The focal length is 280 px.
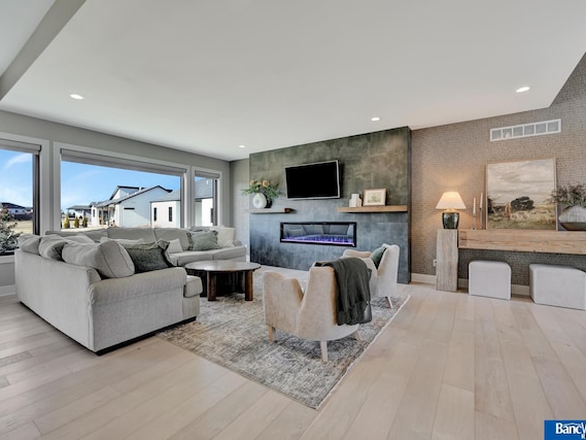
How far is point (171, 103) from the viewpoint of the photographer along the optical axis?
3.68 meters

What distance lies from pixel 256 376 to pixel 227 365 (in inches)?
11.4

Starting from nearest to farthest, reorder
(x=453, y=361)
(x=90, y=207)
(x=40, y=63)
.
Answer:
(x=453, y=361), (x=40, y=63), (x=90, y=207)

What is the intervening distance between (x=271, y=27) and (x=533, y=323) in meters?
3.86

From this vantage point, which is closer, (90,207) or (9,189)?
(9,189)

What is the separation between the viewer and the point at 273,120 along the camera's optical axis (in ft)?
14.2

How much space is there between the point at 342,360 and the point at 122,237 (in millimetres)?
4181

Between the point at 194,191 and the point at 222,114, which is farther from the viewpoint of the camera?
the point at 194,191

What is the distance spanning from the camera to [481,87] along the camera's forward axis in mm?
3260

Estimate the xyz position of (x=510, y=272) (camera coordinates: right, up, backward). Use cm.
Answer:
(295, -71, -382)

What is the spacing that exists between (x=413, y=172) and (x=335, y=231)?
69.8 inches

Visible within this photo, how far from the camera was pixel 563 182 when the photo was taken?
385cm

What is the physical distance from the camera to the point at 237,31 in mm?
2260

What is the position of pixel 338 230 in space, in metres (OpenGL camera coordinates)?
(0.89, -0.20, -5.51)

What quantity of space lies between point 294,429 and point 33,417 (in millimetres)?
1466

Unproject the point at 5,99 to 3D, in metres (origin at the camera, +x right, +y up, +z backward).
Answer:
(-3.69, 1.55, -3.55)

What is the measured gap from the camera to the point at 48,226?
434 cm

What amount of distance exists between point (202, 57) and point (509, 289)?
15.3 ft

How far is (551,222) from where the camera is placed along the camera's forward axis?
3884mm

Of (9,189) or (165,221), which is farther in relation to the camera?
(165,221)

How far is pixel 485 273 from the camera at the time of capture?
3.95m

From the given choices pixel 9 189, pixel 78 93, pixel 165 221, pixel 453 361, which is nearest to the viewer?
pixel 453 361

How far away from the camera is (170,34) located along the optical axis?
2294 mm
